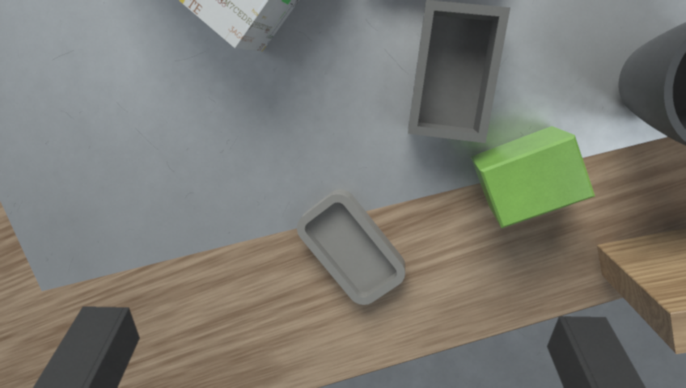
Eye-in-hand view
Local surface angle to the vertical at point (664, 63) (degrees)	3
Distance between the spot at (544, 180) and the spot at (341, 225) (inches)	5
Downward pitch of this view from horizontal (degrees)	73
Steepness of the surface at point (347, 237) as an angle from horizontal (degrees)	0
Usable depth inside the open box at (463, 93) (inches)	1
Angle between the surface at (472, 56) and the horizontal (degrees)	0
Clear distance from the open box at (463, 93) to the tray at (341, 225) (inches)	2
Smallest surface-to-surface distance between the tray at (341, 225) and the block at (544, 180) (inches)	3
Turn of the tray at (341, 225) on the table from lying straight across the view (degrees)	51
